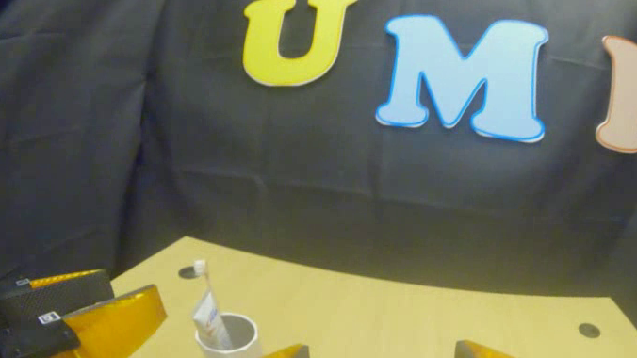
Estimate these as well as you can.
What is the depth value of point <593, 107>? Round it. 16 inches from the camera.
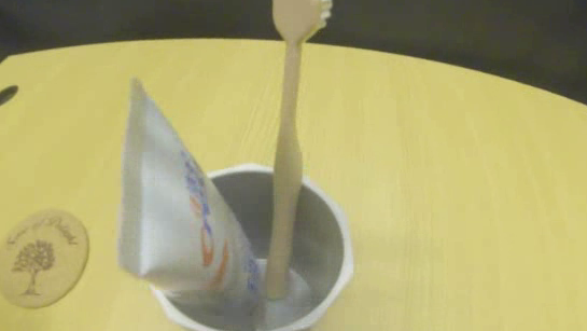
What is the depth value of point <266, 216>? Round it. 7 inches from the camera.
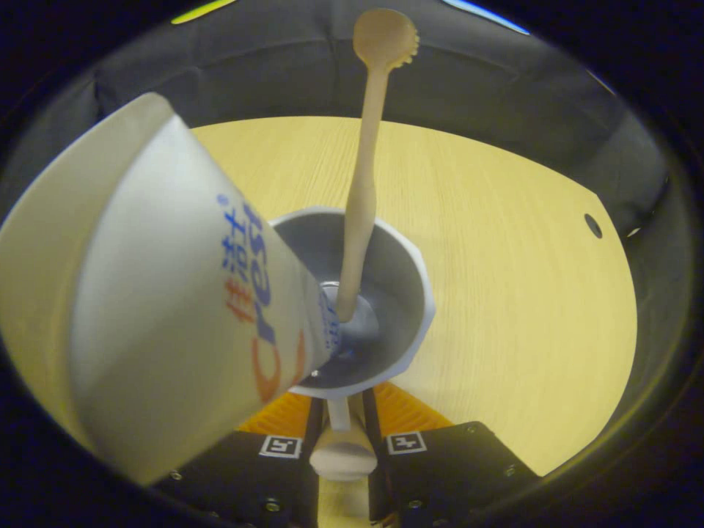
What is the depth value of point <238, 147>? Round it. 11 inches from the camera.
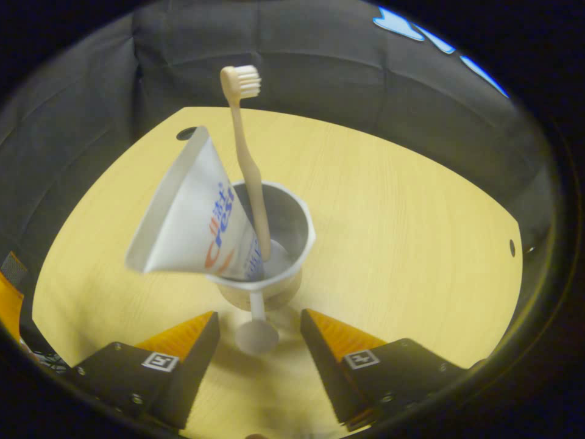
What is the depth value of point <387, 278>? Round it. 8 inches from the camera.
